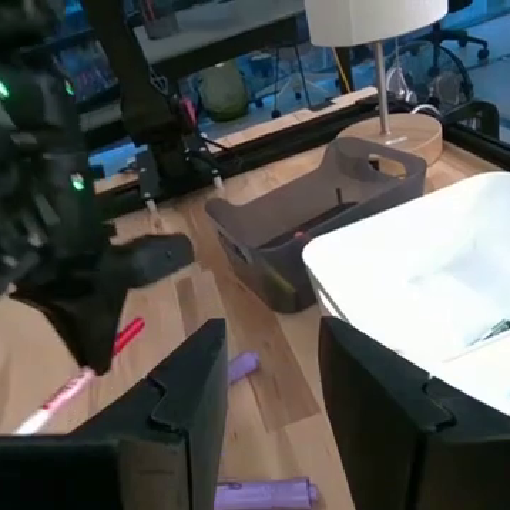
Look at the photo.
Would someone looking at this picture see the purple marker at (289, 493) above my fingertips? no
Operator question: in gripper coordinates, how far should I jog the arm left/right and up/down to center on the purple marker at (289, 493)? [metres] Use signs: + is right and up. [0.025, -0.188]
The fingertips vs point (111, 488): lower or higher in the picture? higher
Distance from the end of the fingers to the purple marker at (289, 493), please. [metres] 0.228
